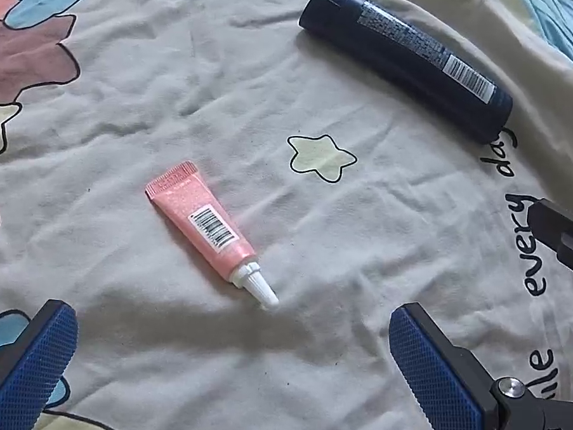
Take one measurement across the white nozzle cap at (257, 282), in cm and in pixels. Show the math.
True size ≈ 2.0 cm
Opposite edges: (237, 266), (278, 299)
Size in the image = √((278 − 237)² + (299 − 266)²) = 53 px
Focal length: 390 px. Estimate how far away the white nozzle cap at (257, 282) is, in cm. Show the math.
Distance = focal length × true size / size in the image = 390 × 2.0 / 53 = 14.7 cm
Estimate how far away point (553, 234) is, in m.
0.117
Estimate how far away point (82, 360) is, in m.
0.137
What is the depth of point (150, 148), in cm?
17.6
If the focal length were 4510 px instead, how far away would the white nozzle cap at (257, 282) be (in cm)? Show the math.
Distance = focal length × true size / size in the image = 4510 × 2.0 / 53 = 170.2 cm
